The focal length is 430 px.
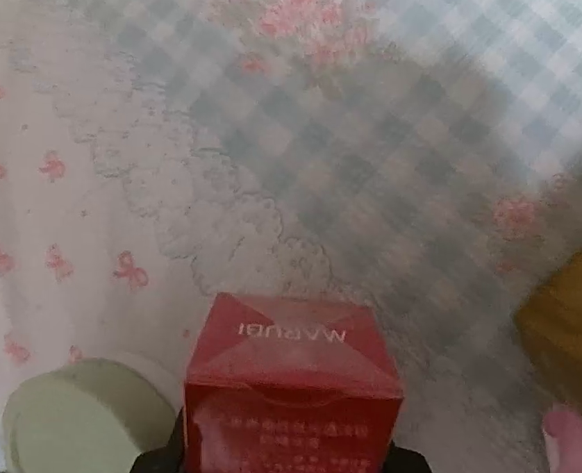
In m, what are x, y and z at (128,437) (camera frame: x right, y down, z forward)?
(-0.046, 0.056, 0.105)

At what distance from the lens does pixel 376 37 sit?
129mm

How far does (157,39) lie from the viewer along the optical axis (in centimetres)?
14.5

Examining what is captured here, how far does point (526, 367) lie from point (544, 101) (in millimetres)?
87

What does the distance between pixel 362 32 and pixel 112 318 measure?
0.435 ft

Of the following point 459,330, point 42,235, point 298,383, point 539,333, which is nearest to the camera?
point 298,383

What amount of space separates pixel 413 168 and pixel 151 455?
107 millimetres

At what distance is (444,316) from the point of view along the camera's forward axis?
12.3 centimetres

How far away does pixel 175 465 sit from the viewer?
8.1 centimetres

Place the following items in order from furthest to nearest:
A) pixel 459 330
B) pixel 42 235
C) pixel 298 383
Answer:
1. pixel 42 235
2. pixel 459 330
3. pixel 298 383

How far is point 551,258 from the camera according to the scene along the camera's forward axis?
11.8 centimetres

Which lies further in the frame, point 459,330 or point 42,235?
point 42,235

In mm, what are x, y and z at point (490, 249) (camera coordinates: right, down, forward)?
(61, 2, 121)

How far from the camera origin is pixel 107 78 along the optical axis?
0.15 meters

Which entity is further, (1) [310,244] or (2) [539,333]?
(1) [310,244]

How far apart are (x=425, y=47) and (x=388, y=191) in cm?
5.1

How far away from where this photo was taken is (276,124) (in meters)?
0.13

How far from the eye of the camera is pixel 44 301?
15.1 centimetres

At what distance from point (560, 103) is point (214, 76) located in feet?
0.38

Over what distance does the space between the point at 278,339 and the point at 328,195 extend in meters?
0.06

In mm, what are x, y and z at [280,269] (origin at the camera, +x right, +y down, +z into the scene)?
(-3, 10, 133)

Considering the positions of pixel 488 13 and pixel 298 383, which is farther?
pixel 488 13

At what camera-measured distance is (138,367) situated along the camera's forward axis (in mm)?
142
